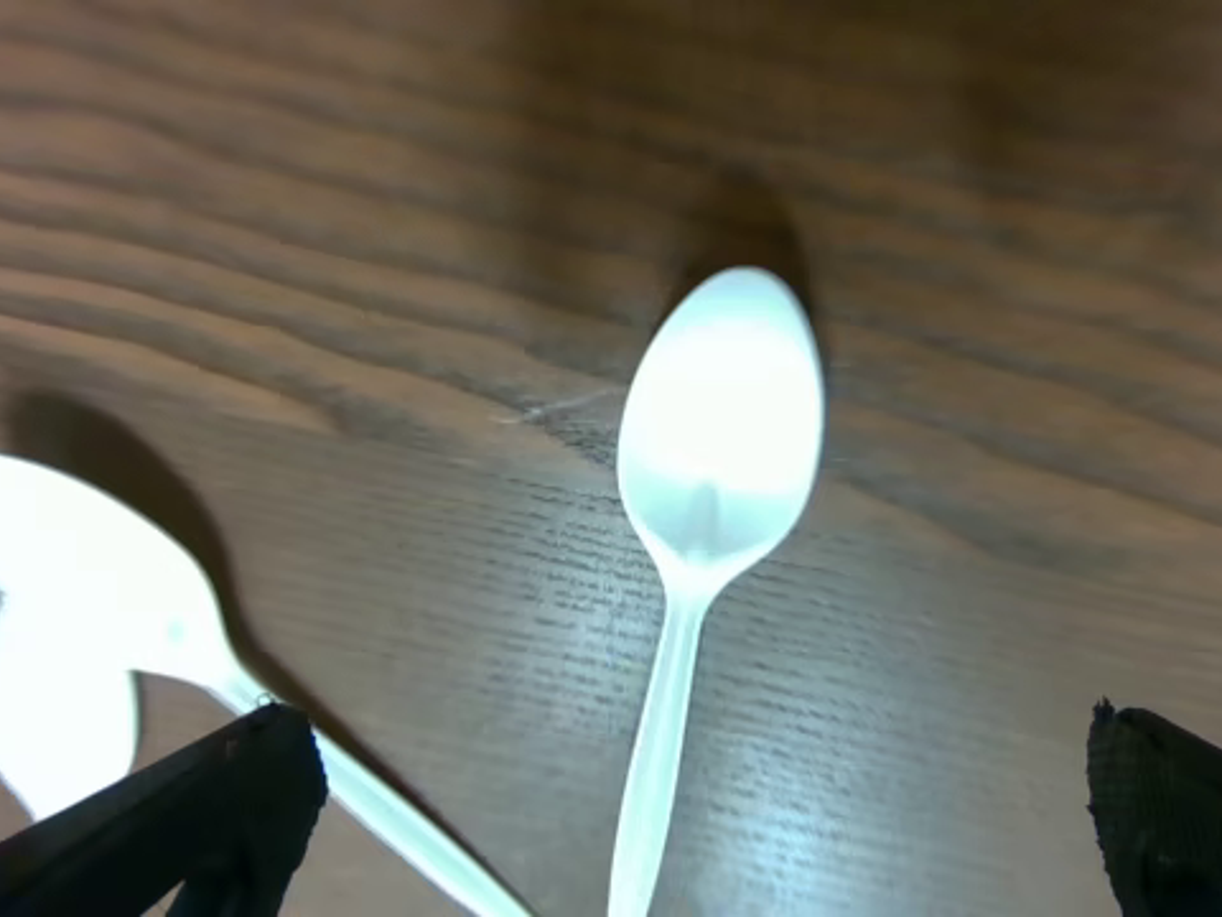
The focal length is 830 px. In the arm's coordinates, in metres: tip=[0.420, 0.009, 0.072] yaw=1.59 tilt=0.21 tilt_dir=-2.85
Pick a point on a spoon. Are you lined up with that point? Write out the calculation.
Spoon: pixel (724, 403)
Going straight down, the gripper lands at: (710, 541)
Gap right in the picture: about 0.003 m
Gap up in the picture: about 0.028 m
Picture right, in the arm's axes = (cos(yaw), sin(yaw)) = (cos(1.59), sin(1.59)) = (-0.019, 1.000)
Picture up, in the arm's axes = (-sin(yaw), cos(yaw)) = (-1.000, -0.019)
Move = gap right * picture right + gap up * picture up = 0.003 * (-0.019, 1.000) + 0.028 * (-1.000, -0.019) = (-0.028, 0.002) m
New position = tip + move = (0.420, 0.009) + (-0.028, 0.002) = (0.392, 0.011) m
Length of the move = sqrt((-0.028)^2 + 0.002^2) = 0.028 m
Lined up (within 0.02 m)? 0.028 >= 0.02, so no
